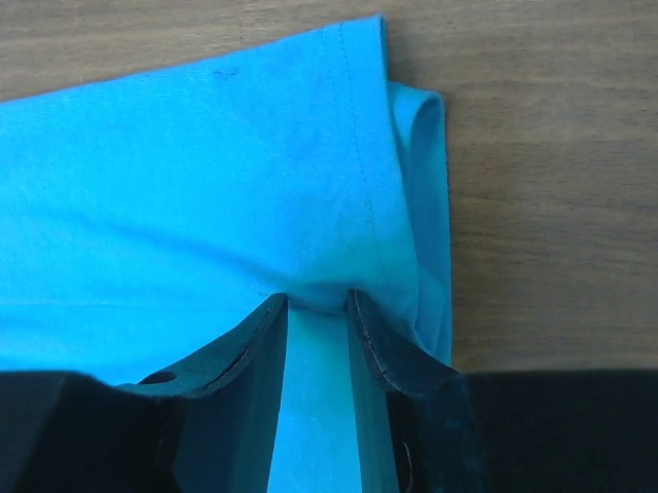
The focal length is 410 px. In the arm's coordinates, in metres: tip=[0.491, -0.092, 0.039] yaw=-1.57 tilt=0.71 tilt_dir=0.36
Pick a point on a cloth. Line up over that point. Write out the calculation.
Cloth: at (175, 195)
Spot straight below the gripper: (317, 301)
Error right in the picture ≈ -0.057 m
Error up in the picture ≈ 0.039 m
Picture right, in the arm's axes = (cos(yaw), sin(yaw)) = (cos(-1.57), sin(-1.57)) = (0.001, -1.000)
Picture up, in the arm's axes = (-sin(yaw), cos(yaw)) = (1.000, 0.001)
Move = error right × picture right + error up × picture up = -0.057 × (0.001, -1.000) + 0.039 × (1.000, 0.001) = (0.039, 0.057) m
Goal = tip + move = (0.491, -0.092) + (0.039, 0.057) = (0.530, -0.035) m
Length of the move = √(0.039² + 0.057²) = 0.069 m
Lined up to begin with (within 0.02 m)? 0.069 ≥ 0.02, so no
